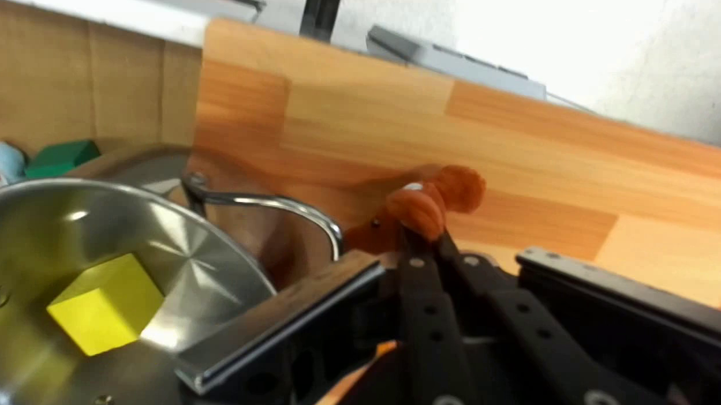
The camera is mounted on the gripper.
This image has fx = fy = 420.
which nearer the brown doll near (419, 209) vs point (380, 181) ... brown doll near (419, 209)
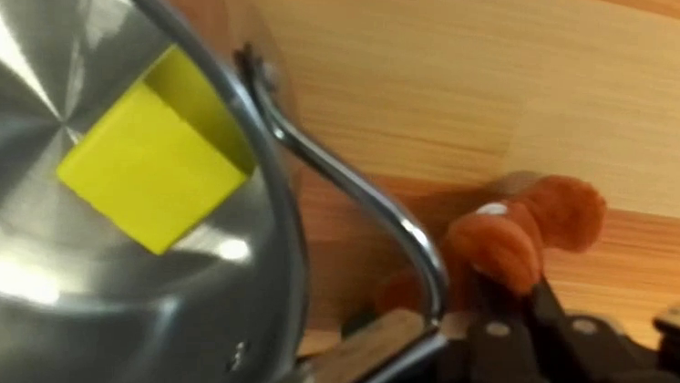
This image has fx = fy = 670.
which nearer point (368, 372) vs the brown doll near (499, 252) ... point (368, 372)
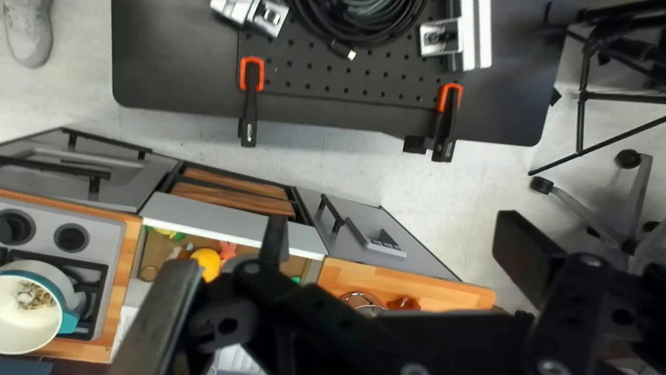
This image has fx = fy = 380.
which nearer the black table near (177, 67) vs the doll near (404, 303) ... black table
